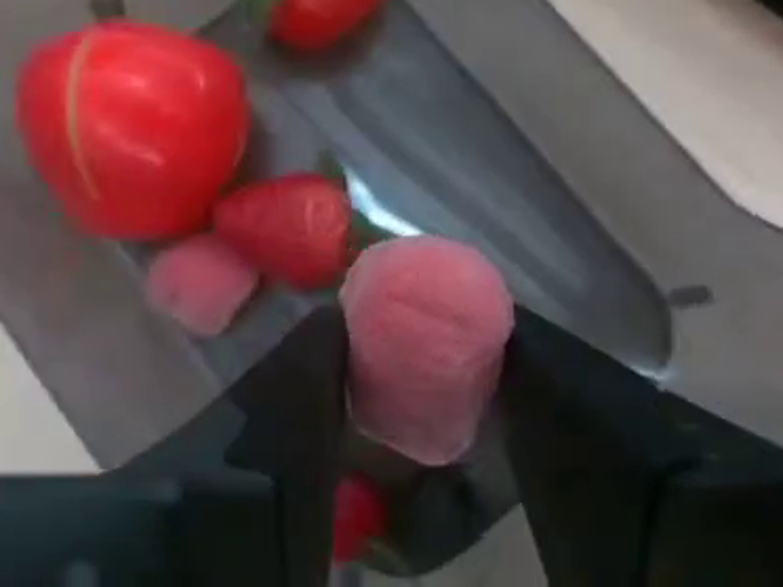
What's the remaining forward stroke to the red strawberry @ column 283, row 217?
I'd say 3.0 inches.

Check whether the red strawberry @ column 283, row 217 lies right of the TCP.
nope

